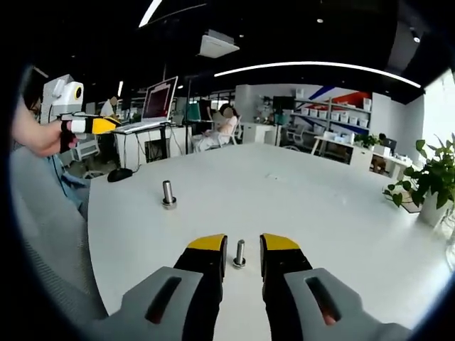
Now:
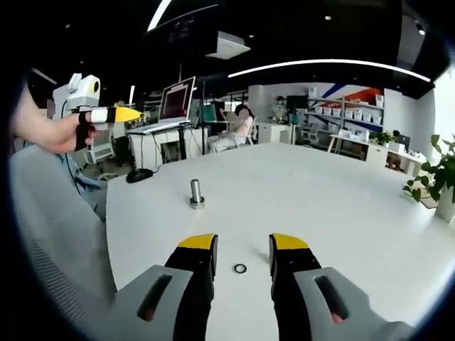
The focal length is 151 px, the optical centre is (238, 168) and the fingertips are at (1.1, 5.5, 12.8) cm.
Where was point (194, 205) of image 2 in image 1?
[166, 205]
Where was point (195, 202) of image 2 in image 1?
[167, 203]
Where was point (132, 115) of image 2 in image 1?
[107, 126]
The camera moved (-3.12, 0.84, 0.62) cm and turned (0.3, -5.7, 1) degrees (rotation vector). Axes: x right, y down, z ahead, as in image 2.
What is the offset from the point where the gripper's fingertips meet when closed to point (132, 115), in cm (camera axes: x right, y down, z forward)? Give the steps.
Match in image 1: (107, 126)
Lens distortion: too large to triangulate
Depth ≈ 21.1 cm
Right of the camera ≈ -19.2 cm
Down from the camera ≈ -9.6 cm
From the fingertips = (right, down, depth) − fingertips = (-19.2, -9.6, 21.1) − (1.1, 5.5, 12.8) = (-20.3, -15.1, 8.3) cm
Would the fingertips close on that exact spot? no
